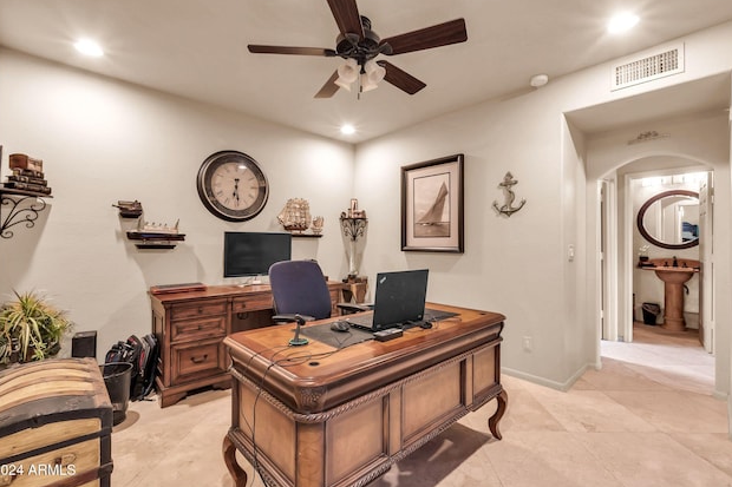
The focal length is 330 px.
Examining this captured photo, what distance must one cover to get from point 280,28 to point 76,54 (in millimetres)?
1732

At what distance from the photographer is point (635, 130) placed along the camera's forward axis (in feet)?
10.3

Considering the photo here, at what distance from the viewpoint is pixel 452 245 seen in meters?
3.76

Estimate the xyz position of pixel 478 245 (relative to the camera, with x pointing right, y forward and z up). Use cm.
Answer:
(121, 355, -2)

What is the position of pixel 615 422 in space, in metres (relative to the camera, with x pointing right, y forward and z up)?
(1.86, 2.47, -1.33)

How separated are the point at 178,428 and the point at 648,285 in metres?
6.50

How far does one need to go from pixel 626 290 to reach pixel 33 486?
563 centimetres

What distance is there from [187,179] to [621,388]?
4.64 metres

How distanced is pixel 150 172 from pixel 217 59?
1288mm

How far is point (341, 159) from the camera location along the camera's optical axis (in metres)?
4.78

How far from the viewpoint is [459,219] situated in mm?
3657

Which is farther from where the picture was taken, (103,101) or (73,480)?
(103,101)

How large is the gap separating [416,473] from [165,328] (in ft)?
7.14

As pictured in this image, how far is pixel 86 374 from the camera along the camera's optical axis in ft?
6.21

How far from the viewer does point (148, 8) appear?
215 cm

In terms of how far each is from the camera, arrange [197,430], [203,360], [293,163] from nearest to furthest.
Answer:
[197,430] → [203,360] → [293,163]

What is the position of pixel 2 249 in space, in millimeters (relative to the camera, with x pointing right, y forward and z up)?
(-2765, 2556, -44)

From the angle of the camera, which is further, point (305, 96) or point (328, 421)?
point (305, 96)

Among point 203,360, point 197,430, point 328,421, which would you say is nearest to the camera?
point 328,421

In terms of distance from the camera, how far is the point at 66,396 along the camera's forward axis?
159 centimetres

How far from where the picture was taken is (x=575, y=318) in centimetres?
327

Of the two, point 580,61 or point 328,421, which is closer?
point 328,421

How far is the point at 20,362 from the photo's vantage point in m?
2.23
